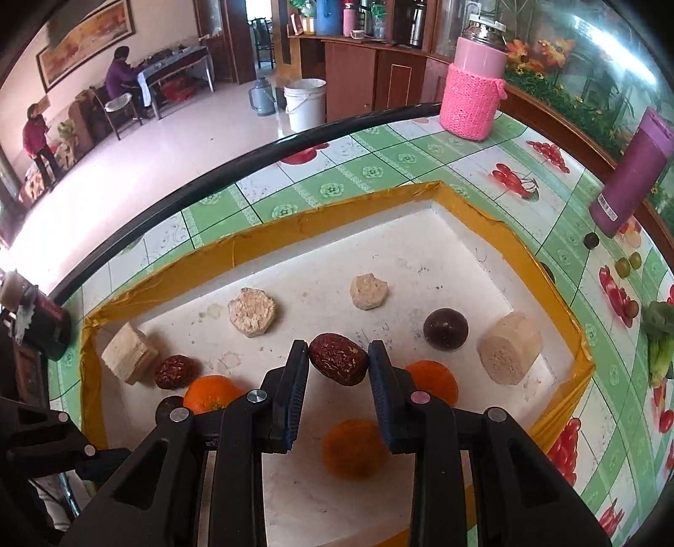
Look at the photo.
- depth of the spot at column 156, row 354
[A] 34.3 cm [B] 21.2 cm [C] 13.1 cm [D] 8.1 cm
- [C] 13.1 cm
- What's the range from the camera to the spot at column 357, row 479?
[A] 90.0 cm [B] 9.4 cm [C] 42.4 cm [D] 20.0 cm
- [B] 9.4 cm
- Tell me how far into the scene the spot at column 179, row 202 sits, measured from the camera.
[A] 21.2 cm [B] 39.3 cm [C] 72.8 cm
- [A] 21.2 cm
